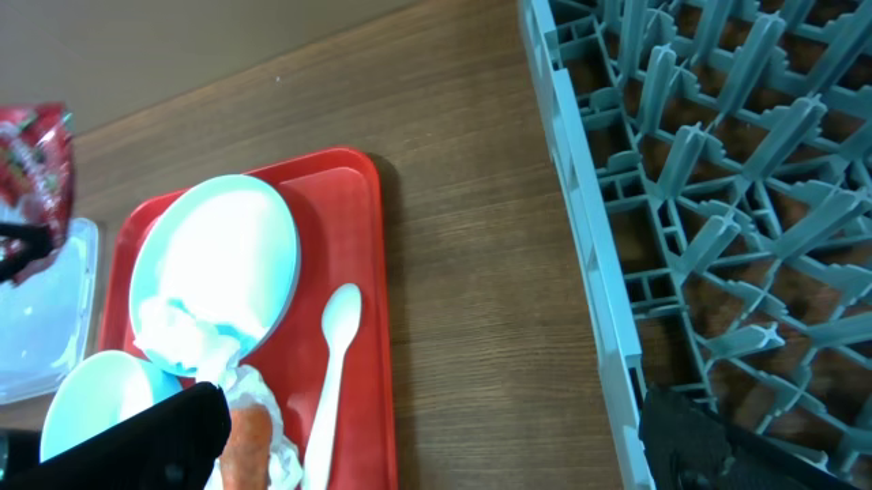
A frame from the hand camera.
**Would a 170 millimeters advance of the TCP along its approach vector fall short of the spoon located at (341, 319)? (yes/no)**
yes

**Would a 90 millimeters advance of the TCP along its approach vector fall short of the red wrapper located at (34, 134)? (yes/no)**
yes

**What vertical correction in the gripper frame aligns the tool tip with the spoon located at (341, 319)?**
127 millimeters down

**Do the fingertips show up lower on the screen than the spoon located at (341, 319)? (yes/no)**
yes

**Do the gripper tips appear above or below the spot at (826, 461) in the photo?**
above

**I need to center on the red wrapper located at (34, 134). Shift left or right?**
left

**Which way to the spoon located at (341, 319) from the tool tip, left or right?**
left

